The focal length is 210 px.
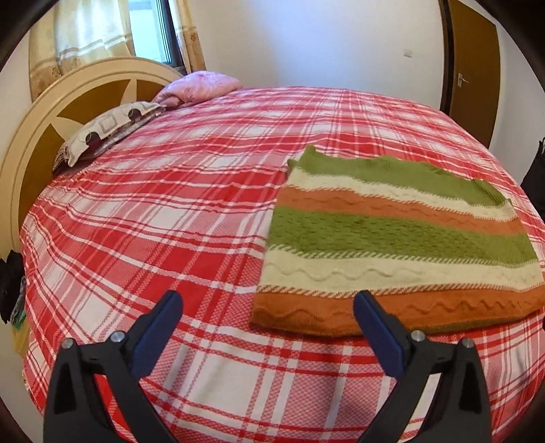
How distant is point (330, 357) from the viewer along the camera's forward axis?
126mm

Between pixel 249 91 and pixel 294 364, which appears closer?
pixel 294 364

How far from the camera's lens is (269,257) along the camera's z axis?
0.166m

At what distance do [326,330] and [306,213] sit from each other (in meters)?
0.114

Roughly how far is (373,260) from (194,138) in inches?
20.25

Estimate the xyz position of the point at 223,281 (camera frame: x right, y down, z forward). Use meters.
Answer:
(-0.038, 0.045, 0.181)

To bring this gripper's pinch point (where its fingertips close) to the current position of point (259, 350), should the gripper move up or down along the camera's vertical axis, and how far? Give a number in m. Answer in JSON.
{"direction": "down", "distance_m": 0.052}

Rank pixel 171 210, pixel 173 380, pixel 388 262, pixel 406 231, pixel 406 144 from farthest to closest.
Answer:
pixel 406 144
pixel 171 210
pixel 406 231
pixel 388 262
pixel 173 380

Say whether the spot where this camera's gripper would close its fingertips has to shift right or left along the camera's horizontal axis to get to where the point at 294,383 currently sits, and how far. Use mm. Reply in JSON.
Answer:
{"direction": "right", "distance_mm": 20}

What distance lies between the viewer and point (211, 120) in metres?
0.597

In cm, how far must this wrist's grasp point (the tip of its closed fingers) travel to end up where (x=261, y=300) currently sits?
1.7

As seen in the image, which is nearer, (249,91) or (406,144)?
(406,144)

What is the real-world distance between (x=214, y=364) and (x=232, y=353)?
17mm

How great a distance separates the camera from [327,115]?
1.682 ft

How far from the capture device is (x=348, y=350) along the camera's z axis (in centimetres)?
12.7

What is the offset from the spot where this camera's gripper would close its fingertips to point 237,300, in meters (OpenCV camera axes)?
(-0.024, 0.022, 0.035)

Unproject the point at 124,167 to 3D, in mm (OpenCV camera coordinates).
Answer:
(-378, -172, 443)

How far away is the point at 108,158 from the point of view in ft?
1.821

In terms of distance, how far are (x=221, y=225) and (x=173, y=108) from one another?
1.112m

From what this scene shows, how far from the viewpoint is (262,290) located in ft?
0.477

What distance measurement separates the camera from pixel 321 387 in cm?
11.0

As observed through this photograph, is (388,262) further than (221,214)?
No

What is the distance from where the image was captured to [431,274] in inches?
5.41

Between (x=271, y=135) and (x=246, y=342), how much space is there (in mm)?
425

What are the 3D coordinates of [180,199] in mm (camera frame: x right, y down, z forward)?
(-130, -50, 296)

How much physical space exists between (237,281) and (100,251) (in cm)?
21.0

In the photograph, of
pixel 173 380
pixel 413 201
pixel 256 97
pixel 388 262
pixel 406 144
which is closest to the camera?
pixel 173 380
